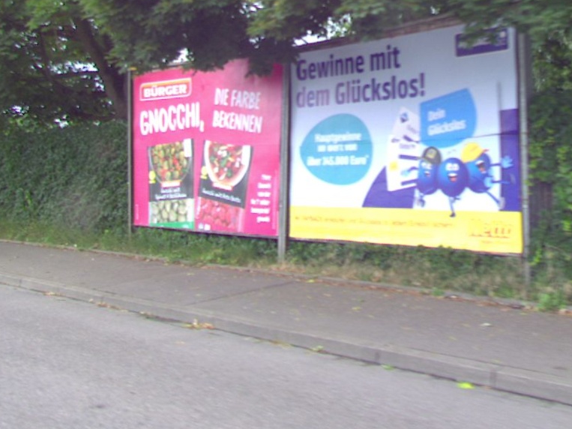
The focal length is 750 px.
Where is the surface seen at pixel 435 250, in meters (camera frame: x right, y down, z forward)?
(1.71, 0.39, 8.49)

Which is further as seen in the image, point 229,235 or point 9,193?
point 9,193

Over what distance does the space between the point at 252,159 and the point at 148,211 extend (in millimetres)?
2686

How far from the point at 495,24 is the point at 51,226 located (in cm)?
1075

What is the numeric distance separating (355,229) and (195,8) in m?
3.36

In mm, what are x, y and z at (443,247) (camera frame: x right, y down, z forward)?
(1776, 360, 8411)

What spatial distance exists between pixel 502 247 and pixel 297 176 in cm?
325

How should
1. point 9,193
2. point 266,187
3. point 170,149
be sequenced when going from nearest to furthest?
point 266,187, point 170,149, point 9,193

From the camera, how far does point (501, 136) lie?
7.92m

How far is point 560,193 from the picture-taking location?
7.53 m

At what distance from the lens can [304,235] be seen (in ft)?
33.4

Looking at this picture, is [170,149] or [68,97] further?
[68,97]

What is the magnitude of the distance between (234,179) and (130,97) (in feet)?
17.1

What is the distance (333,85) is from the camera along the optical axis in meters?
9.74

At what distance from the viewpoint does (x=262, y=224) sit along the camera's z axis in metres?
10.7

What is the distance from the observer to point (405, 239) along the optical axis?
8.89 metres

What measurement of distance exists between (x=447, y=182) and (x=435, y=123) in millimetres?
681

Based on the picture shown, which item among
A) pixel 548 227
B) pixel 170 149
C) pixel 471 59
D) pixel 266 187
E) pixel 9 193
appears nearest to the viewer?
pixel 548 227

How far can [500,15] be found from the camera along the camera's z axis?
6396mm

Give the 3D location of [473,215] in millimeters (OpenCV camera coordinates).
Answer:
(2082, 13, 8217)

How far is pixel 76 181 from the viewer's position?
1441 centimetres

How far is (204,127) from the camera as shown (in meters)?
11.7

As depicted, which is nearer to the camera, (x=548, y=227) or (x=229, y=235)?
(x=548, y=227)
